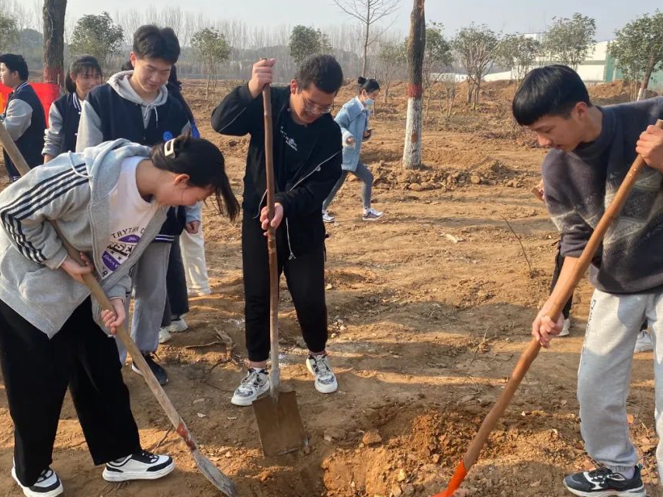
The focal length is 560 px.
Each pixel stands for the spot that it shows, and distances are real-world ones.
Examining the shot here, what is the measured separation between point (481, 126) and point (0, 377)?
16705 millimetres

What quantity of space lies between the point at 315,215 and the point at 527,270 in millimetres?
3025

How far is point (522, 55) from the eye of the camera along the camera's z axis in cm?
2439

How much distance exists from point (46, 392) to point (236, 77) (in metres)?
41.8

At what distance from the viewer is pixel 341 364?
3.78m

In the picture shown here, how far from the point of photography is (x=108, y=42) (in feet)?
70.7

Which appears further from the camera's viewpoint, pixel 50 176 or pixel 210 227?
pixel 210 227

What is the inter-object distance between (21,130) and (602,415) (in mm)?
4631

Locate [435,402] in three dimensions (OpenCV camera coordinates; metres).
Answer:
(0.62, 0.91, 3.33)

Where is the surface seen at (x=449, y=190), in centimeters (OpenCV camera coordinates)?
(195, -97, 932)

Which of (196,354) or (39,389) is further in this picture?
(196,354)

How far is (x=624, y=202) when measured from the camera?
1.97 metres

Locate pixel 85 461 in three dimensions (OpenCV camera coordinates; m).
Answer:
(-1.23, 1.07, 2.79)

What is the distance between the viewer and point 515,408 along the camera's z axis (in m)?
3.24

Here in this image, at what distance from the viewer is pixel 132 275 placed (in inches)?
122

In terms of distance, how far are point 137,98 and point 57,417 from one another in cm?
170

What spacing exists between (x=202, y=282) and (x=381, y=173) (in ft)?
20.0

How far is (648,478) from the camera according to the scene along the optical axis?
265 cm

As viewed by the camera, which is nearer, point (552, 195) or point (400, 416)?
point (552, 195)

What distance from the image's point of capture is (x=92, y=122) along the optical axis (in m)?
3.00

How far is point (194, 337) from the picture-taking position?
4.10 metres

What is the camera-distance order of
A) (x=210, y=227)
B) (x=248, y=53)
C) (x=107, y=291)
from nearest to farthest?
1. (x=107, y=291)
2. (x=210, y=227)
3. (x=248, y=53)

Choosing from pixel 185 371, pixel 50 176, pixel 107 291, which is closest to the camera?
pixel 50 176
